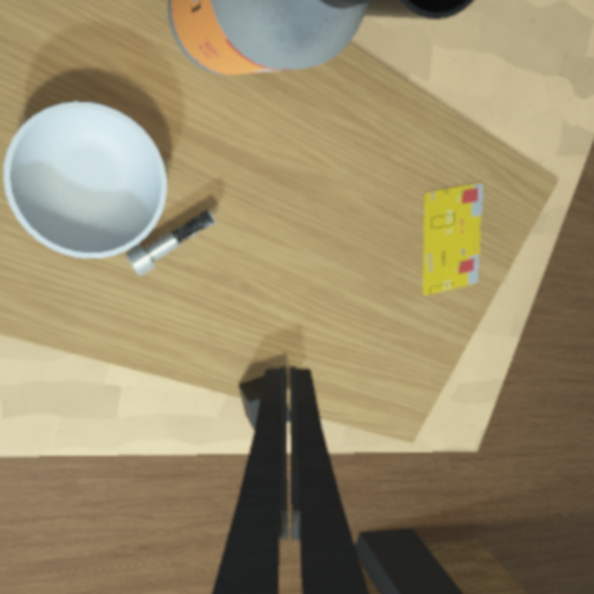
Taking 20 cm as the threshold, is the bowl @ column 85, row 180 beyond it from the camera?
yes
As seen in the photo, which lies farther from the camera: the bolt @ column 167, row 243 or the card @ column 451, row 237? Reply in plain English.
In this photo, of the bolt @ column 167, row 243 and the card @ column 451, row 237, the more distant one is the card.
From the camera's point of view, which is nearer: the point at column 239, row 33 or the point at column 291, row 92? Reply in plain English.
Depth-wise, of the point at column 239, row 33 and the point at column 291, row 92, the nearer is the point at column 239, row 33.
The point at column 222, row 217 or the point at column 562, row 320, farther from camera? Reply in plain English.
Of the point at column 222, row 217 and the point at column 562, row 320, the more distant from the viewpoint is the point at column 562, row 320.
So how far away from us is the point at column 270, row 283 in this picture? Measure in cm. A rough figure will do. Reply in plain English.
The scene depth at the point at column 270, row 283 is 41 cm.
